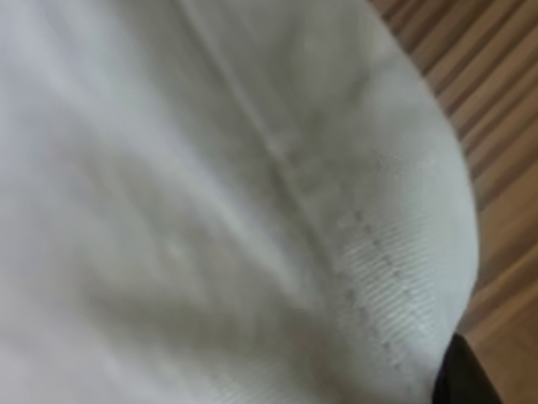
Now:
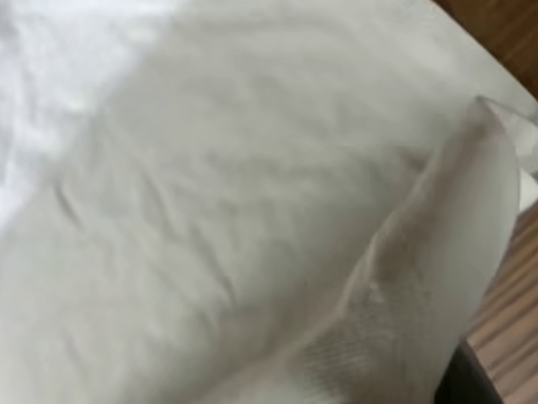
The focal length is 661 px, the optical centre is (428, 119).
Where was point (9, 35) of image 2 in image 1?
out of view
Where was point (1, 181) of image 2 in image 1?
out of view
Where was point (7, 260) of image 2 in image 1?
out of view
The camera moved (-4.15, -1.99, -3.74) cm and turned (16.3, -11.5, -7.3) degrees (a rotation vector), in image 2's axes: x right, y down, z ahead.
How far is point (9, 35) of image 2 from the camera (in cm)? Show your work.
Same point in image 1: out of view, so can't triangulate
Depth ~ 23.9 cm
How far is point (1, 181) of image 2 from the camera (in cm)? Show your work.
Same point in image 1: out of view, so can't triangulate
Depth ~ 25.3 cm
